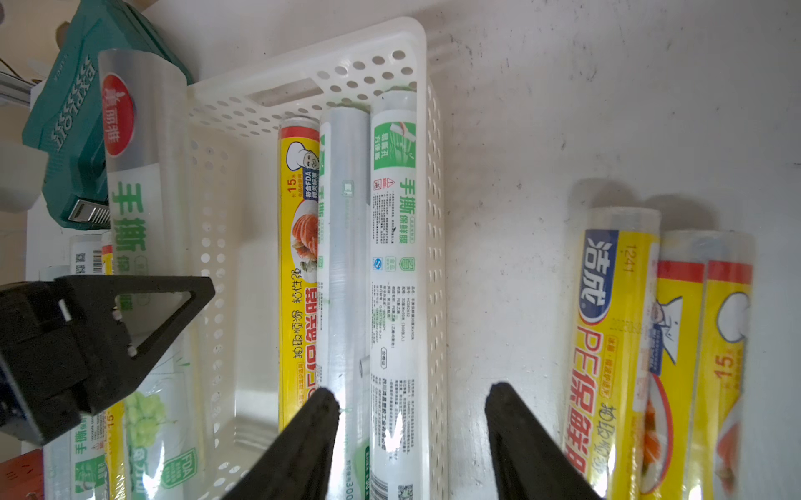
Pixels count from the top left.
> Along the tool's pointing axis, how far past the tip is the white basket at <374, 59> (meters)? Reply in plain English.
Along the tool axis, the white basket at <374, 59> sits beyond the tool tip by 0.161m.
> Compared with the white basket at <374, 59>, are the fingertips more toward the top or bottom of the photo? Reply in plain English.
The fingertips are closer to the bottom edge than the white basket at <374, 59>.
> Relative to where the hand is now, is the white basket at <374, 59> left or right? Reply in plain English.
In this image, the white basket at <374, 59> sits on the gripper's left.
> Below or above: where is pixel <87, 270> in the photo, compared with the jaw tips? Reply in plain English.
In the photo, pixel <87, 270> is above the jaw tips.
